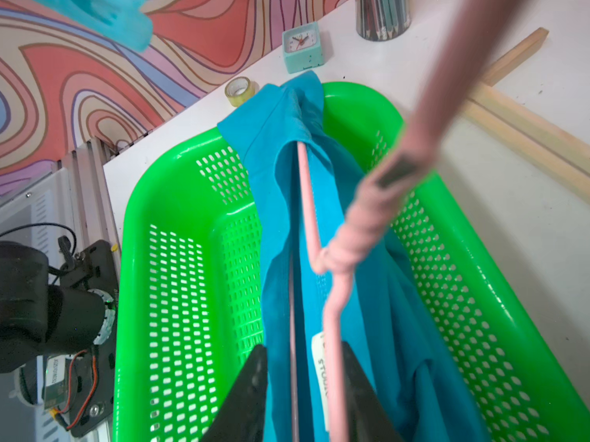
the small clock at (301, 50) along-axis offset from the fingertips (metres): 0.396
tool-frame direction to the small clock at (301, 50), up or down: up
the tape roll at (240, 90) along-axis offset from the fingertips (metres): 0.395
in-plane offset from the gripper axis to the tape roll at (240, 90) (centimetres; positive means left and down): (10.9, -5.7)
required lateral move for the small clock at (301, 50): left
